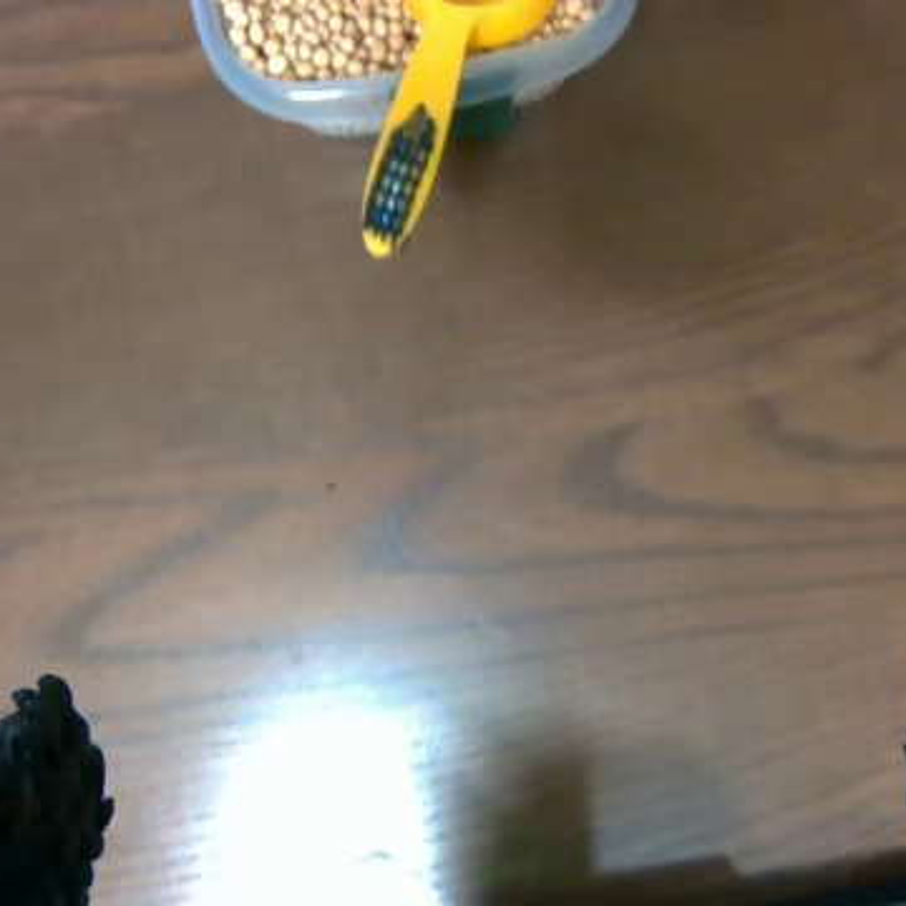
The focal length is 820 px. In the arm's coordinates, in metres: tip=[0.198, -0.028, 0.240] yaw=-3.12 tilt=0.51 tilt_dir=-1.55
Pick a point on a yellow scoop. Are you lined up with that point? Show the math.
Yellow scoop: at (396, 190)
Going straight down, the gripper lands at: (480, 582)
Offset right in the image ≈ -0.028 m
Offset up in the image ≈ 0.134 m
Image right, in the arm's axes = (cos(yaw), sin(yaw)) = (cos(-3.12), sin(-3.12)) = (-1.000, -0.022)
Image up, in the arm's axes = (-sin(yaw), cos(yaw)) = (0.022, -1.000)
Move = offset right · image right + offset up · image up = -0.028 · (-1.000, -0.022) + 0.134 · (0.022, -1.000) = (0.031, -0.133) m
Goal = tip + move = (0.198, -0.028) + (0.031, -0.133) = (0.229, -0.161) m
Length of the move = √(0.031² + (-0.133)²) = 0.137 m
Lined up (within 0.02 m)? 0.137 ≥ 0.02, so no
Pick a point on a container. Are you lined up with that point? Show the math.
Container: at (341, 104)
Going straight down, the gripper lands at: (480, 582)
Offset right in the image ≈ -0.048 m
Offset up in the image ≈ 0.169 m
Image right, in the arm's axes = (cos(yaw), sin(yaw)) = (cos(-3.12), sin(-3.12)) = (-1.000, -0.022)
Image up, in the arm's axes = (-sin(yaw), cos(yaw)) = (0.022, -1.000)
Move = offset right · image right + offset up · image up = -0.048 · (-1.000, -0.022) + 0.169 · (0.022, -1.000) = (0.052, -0.168) m
Goal = tip + move = (0.198, -0.028) + (0.052, -0.168) = (0.250, -0.196) m
Length of the move = √(0.052² + (-0.168)²) = 0.176 m
Lined up (within 0.02 m)? 0.176 ≥ 0.02, so no
